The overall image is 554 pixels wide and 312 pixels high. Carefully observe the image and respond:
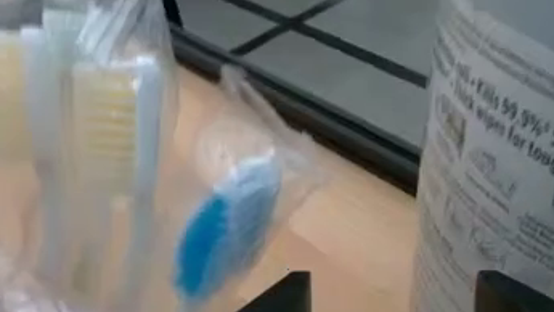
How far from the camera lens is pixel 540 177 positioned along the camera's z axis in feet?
0.28

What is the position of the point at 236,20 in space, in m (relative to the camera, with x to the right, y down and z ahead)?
(-0.158, -0.566, 2.283)

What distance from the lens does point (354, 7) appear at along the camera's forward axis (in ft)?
7.38

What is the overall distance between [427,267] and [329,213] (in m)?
0.16

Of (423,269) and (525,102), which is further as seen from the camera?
(423,269)

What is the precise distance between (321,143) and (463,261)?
0.23m

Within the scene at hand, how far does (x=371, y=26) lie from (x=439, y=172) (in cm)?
209.8

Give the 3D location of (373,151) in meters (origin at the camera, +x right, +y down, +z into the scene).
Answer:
(0.060, -0.002, 0.315)

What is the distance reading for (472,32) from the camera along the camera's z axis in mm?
90

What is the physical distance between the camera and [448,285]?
13.2 cm

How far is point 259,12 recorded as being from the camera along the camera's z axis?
232.4 centimetres

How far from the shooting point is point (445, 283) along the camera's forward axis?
5.28 inches

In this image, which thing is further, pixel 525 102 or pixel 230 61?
pixel 230 61

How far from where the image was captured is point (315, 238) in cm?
28.9

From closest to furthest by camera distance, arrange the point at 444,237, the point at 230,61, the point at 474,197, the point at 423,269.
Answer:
the point at 474,197 < the point at 444,237 < the point at 423,269 < the point at 230,61

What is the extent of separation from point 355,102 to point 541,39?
5.595ft

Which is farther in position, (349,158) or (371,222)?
(349,158)

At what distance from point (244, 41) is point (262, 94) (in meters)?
1.82

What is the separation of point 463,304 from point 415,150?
189mm

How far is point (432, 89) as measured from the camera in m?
0.12

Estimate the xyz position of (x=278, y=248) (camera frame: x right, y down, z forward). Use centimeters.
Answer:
(0.2, 5.2, 28.8)

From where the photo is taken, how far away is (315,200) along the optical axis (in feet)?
1.02

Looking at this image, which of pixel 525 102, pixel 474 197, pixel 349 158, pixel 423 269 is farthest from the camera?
pixel 349 158
